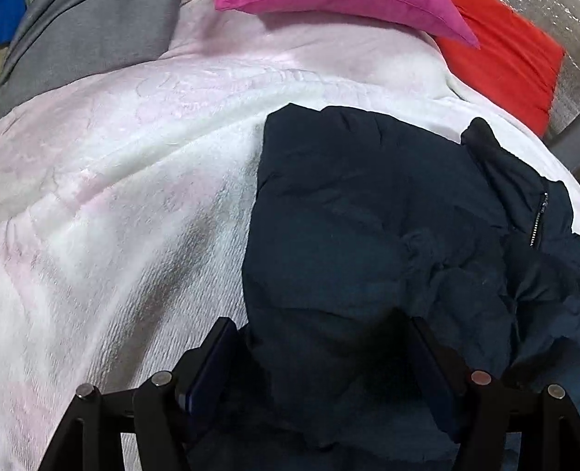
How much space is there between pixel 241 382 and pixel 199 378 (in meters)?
0.04

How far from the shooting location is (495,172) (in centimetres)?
20.5

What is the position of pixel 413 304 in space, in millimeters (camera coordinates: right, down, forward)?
(53, 29, 111)

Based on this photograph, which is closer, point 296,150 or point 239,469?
point 239,469

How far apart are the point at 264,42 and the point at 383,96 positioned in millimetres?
173

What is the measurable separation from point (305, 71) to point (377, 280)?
28.6 centimetres

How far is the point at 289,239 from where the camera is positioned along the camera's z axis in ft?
0.40

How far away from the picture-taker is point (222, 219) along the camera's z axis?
0.539ft

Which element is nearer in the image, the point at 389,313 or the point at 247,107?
the point at 389,313

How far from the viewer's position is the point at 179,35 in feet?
1.02

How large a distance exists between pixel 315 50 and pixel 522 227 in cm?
33.1

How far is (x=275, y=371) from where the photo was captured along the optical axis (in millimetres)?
101

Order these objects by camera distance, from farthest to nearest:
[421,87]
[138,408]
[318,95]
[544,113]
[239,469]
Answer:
[544,113] → [421,87] → [318,95] → [239,469] → [138,408]

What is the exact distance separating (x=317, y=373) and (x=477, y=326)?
0.08 meters

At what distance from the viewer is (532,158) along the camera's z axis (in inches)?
13.89

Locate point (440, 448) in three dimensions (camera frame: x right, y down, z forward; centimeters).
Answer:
(6.3, 9.3, 8.4)

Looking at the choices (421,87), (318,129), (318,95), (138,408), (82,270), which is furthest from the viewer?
(421,87)

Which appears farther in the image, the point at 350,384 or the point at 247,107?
the point at 247,107

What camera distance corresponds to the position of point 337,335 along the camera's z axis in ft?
0.34

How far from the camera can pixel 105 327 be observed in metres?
0.12

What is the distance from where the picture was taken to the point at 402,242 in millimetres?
127

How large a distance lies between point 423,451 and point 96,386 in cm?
15.5

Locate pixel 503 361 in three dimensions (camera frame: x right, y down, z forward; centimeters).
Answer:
(10.1, 6.0, 9.6)
